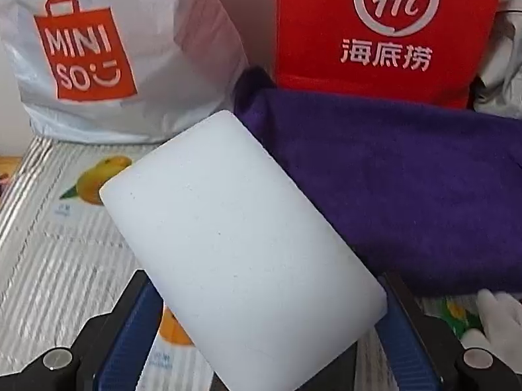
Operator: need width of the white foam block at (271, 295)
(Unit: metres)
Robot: roughly 0.047 m
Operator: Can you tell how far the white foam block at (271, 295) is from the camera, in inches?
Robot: roughly 3.9 in
